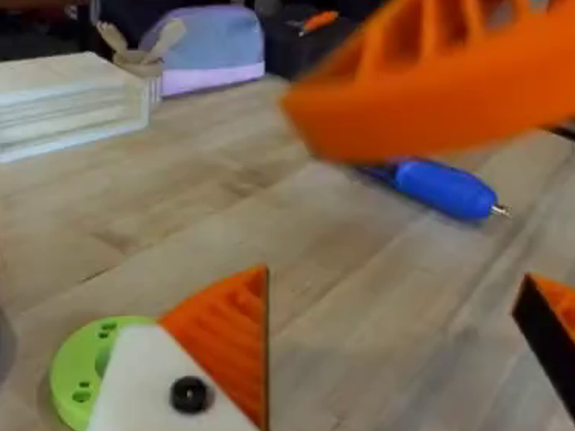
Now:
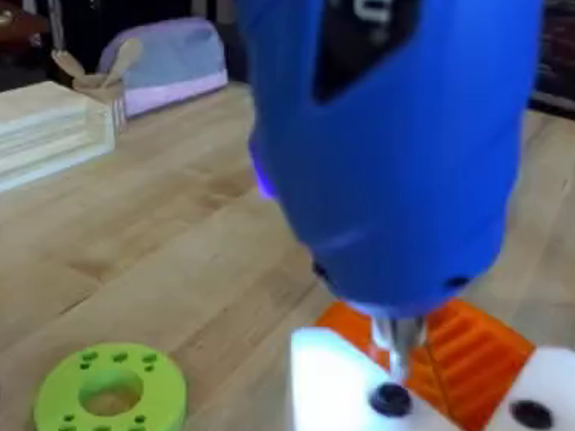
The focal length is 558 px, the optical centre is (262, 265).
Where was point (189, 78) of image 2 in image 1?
[227, 66]
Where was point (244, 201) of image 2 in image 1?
[271, 193]
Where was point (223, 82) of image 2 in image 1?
[259, 73]
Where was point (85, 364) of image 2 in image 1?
[103, 333]
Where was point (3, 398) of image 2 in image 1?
[20, 357]
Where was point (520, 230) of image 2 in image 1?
[543, 254]
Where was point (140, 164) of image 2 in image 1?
[171, 145]
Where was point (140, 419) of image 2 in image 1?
hidden
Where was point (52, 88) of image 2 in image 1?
[94, 59]
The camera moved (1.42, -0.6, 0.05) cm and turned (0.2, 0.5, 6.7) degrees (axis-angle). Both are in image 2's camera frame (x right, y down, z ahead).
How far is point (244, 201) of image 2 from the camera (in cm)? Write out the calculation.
Match in image 1: (271, 193)
Lens distortion: small
Without the rotation = (271, 193) rotated by (-0.2, -0.5, -6.7) degrees = (258, 195)
Shift in x = 258 - 244 = 14 px
Pixels from centre = 258 - 262 = -4 px
Depth = (focal length * move right - pixels from centre * move ahead) / shift = (558 * 1.42 - (-4) * 0.05) / 14 = (792.36 - (-0.2)) / 14 = 792.56 / 14 = 56.6 cm
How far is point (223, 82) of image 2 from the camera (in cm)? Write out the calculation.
Match in image 1: (259, 73)
Lens distortion: small
Without the rotation = (259, 73) rotated by (-0.2, -0.5, -6.7) degrees = (232, 77)
Shift in x = 232 - 223 = 9 px, too small to triangulate
Depth by eye ~ 83.6 cm
